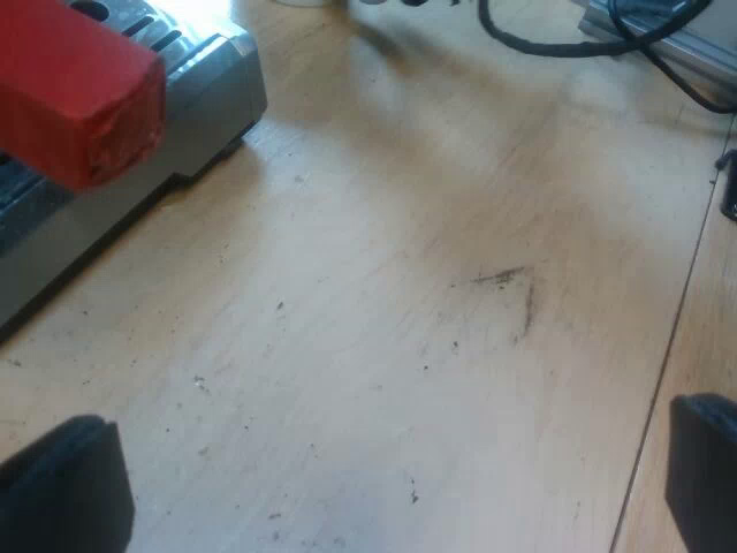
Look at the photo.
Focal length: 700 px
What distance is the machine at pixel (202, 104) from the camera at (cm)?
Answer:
approximately 32.3 centimetres
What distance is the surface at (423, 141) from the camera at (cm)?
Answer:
approximately 40.9 centimetres
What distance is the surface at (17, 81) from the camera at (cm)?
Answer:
approximately 9.7 centimetres
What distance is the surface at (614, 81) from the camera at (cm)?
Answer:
approximately 49.8 centimetres
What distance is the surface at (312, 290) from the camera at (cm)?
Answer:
approximately 32.5 centimetres
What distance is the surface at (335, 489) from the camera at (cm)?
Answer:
approximately 27.1 centimetres
